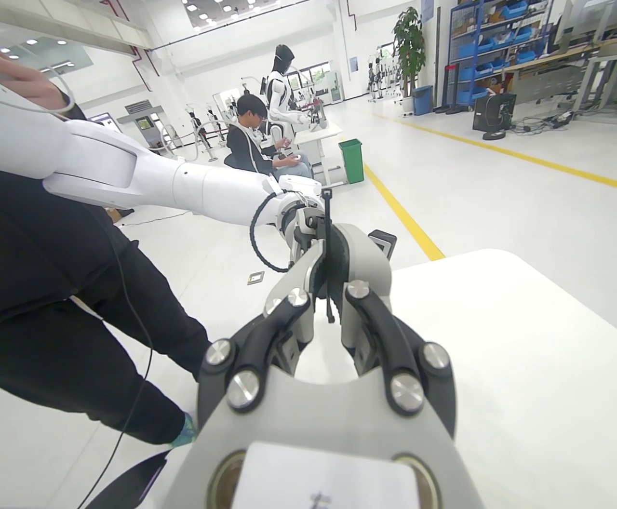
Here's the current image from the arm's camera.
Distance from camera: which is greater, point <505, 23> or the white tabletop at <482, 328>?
Point <505, 23> is the farther one.

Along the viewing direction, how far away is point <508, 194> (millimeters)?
Approximately 1822mm.

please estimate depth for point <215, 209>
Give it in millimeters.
Its depth is about 359mm.

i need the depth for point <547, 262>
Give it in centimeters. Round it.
I'd estimate 122cm.

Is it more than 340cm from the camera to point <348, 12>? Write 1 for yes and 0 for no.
1

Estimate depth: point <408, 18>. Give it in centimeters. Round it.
Estimated at 396cm.

